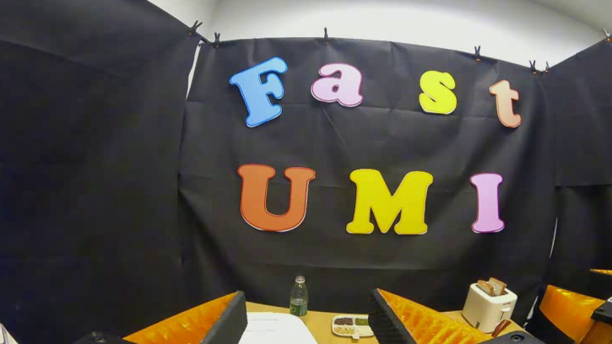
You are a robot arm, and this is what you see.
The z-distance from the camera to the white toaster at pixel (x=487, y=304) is 0.566 m.
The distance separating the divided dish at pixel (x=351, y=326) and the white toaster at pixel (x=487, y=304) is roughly 0.426 m.
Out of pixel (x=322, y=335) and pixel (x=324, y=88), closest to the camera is pixel (x=322, y=335).
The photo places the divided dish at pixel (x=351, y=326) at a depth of 0.694 m.
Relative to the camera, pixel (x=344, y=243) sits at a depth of 0.979 m.
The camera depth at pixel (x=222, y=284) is 0.978 m.
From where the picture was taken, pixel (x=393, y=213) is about 0.962 m away.
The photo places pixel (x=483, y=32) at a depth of 1.244 m.
